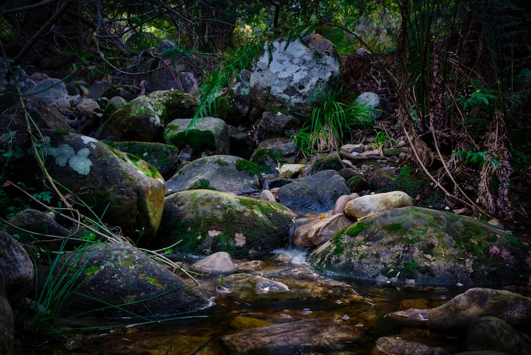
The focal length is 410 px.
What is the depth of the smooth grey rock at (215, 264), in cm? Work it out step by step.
Opposite edges: (190, 267), (232, 261)
Physical span ≈ 35.9 cm
Apparent span = √((232 − 190)² + (267 − 261)²) = 42 px
Distance from the camera = focal length × physical span ÷ apparent span = 410 × 35.9 ÷ 42 = 350.5 cm
